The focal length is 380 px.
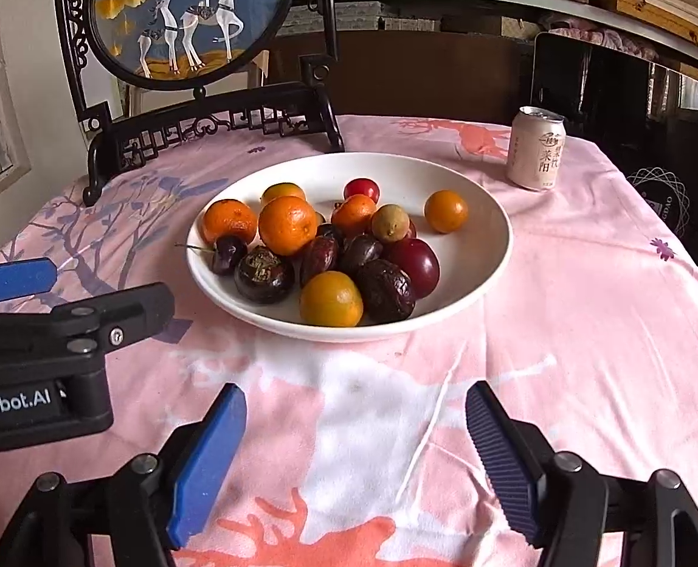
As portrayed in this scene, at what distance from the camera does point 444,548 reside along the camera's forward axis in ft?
0.44

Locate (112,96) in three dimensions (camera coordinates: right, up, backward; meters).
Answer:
(-0.982, 0.778, -1.184)

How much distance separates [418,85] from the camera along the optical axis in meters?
1.02

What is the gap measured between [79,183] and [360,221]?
53.0cm

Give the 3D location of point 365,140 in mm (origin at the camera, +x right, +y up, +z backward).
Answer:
(24, 209, -521)

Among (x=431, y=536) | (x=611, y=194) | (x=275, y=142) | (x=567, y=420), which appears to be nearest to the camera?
(x=431, y=536)

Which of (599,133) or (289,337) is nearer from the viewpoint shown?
(289,337)

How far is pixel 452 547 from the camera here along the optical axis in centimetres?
13.5

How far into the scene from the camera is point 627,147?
5.932 ft

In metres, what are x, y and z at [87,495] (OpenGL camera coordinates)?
(-0.064, -0.050, -0.063)

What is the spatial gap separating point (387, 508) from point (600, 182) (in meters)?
0.47

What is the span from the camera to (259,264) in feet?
0.80

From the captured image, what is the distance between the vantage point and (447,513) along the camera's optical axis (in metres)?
0.15

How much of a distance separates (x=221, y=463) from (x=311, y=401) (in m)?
0.11

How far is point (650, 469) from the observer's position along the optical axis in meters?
0.14

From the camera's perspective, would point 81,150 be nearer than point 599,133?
Yes

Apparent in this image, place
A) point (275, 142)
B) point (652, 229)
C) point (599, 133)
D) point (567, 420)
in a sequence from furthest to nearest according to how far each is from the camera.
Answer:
point (599, 133), point (275, 142), point (652, 229), point (567, 420)

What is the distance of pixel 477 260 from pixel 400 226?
0.224 ft

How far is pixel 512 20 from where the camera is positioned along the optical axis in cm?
88.0

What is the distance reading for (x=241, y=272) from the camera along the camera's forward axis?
0.25 metres

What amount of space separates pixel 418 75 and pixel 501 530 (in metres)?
1.16

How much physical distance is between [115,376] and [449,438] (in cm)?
21.9

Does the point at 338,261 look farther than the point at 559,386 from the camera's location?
Yes
